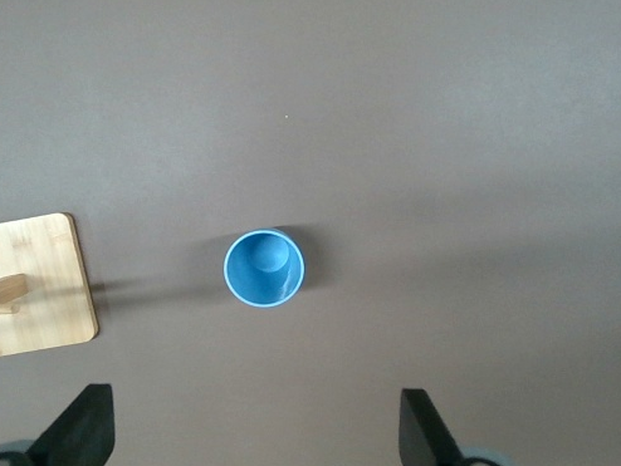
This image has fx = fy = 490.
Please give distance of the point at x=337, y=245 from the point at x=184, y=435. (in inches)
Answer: That's roughly 12.2 in.
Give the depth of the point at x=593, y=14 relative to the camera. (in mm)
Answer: Looks like 571 mm.
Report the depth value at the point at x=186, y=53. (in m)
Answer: It's roughly 0.551 m from the lens.
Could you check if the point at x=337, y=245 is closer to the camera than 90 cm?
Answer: Yes
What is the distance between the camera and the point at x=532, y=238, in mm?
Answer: It's 600 mm away.
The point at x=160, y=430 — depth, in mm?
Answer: The point at x=160, y=430 sits about 606 mm away.
